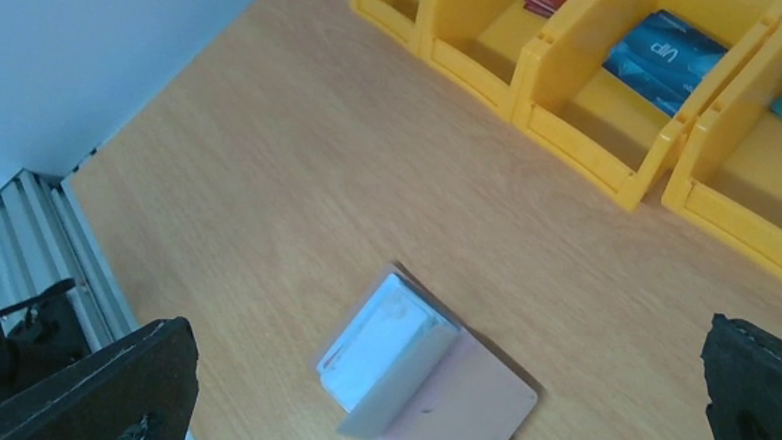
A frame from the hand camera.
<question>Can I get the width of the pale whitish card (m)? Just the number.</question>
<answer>0.094</answer>
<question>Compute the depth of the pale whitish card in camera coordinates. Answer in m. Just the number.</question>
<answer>0.414</answer>
